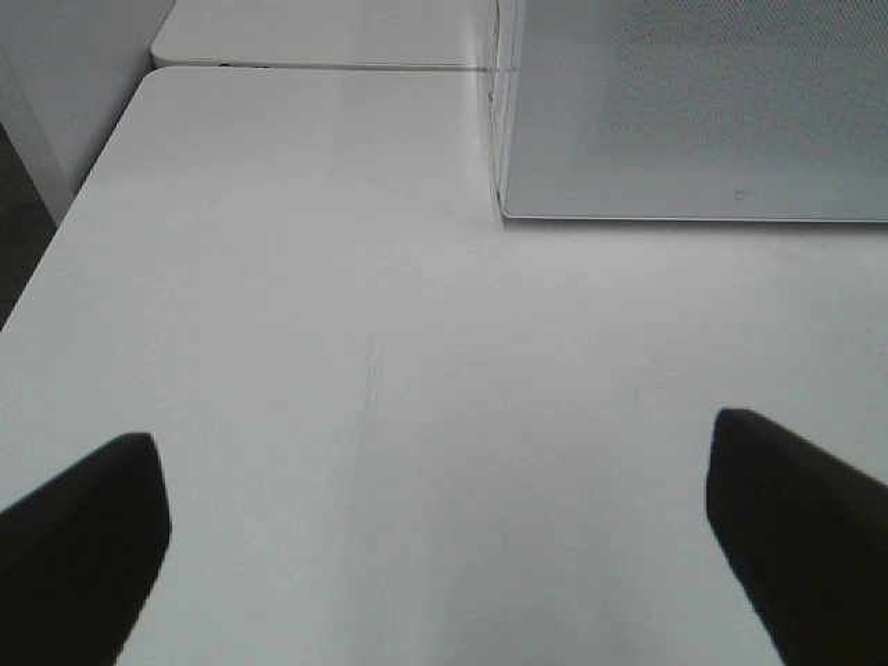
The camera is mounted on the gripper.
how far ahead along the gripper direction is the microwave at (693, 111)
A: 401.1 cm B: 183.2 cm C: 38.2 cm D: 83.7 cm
C
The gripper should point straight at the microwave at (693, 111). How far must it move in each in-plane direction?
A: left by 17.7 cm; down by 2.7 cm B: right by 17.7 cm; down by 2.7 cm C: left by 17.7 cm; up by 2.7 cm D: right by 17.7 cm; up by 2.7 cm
D
